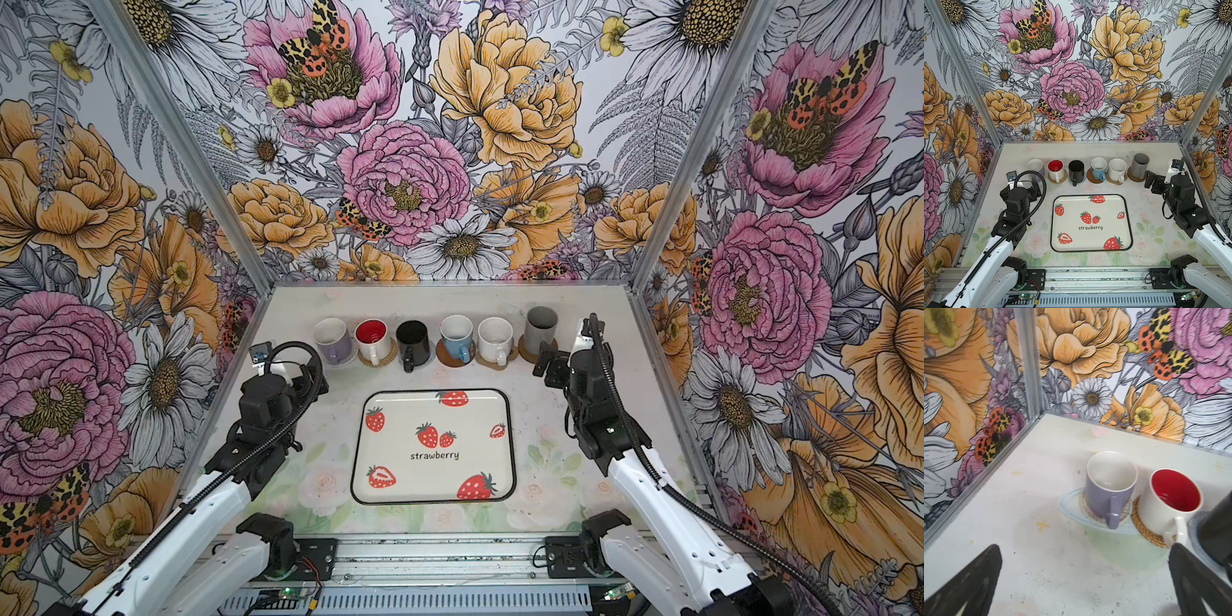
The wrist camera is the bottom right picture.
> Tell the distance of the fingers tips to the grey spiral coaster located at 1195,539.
Approx. 310 millimeters.
